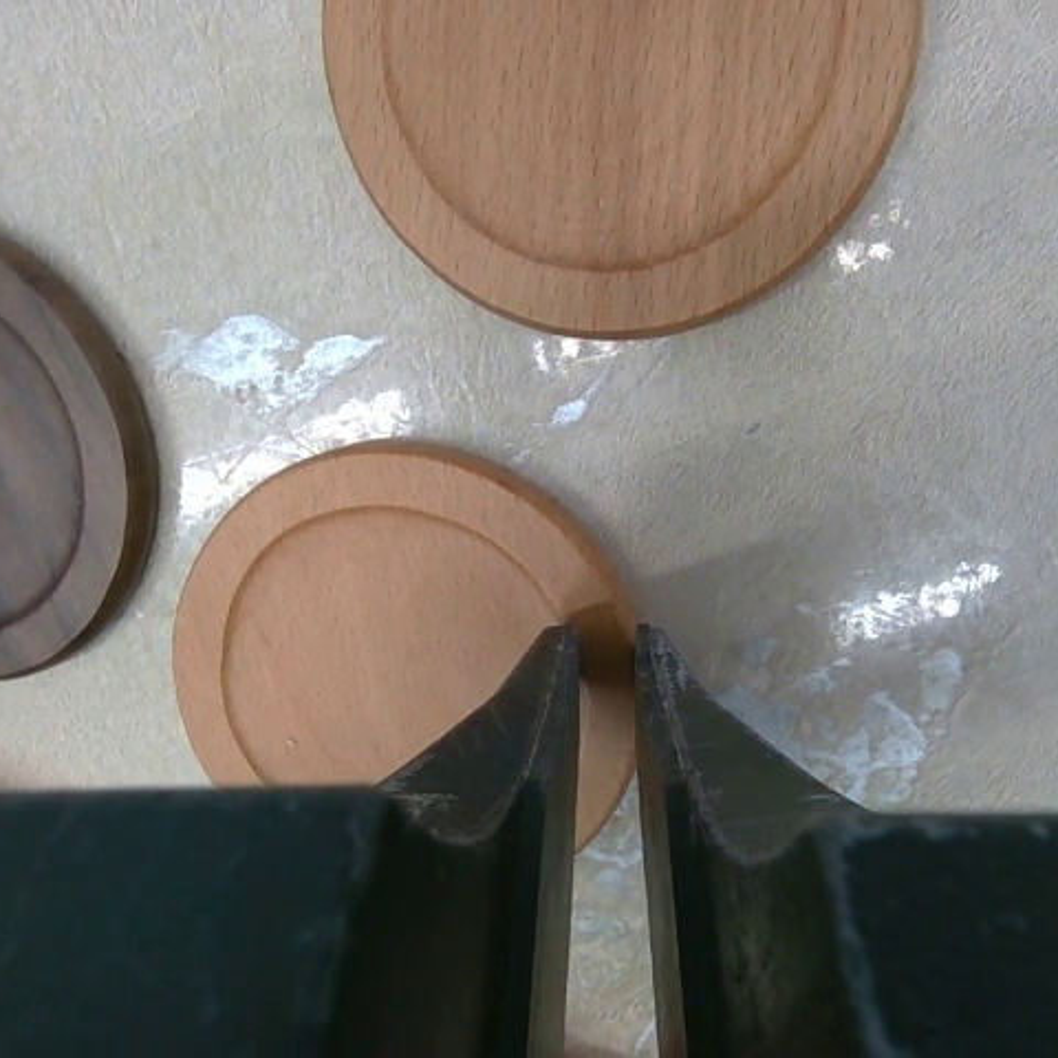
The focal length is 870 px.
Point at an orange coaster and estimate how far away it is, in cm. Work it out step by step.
Position in the image: (611, 166)
Edge pixels: (358, 168), (878, 168)
Size in the image = 878 − 358 = 520 px
Physical size ≈ 8.0 cm
Depth = focal length × physical size / size in the image = 870 × 8.0 / 520 = 13.4 cm
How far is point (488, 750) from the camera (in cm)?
9.1
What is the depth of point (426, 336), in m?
0.150
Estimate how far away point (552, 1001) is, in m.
0.089
